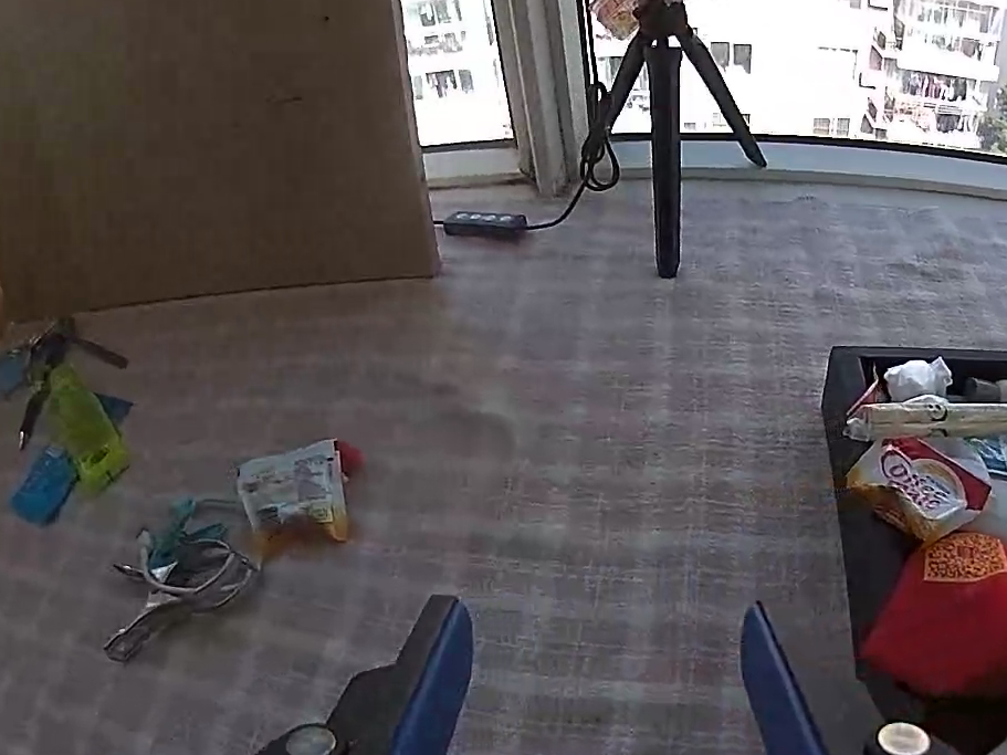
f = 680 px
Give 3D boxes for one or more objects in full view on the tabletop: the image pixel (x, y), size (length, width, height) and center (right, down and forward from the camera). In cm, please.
- snack packet: [297, 494], [6.6, 5.3, 2.7], [-11.5, 6.3, 36.3] cm

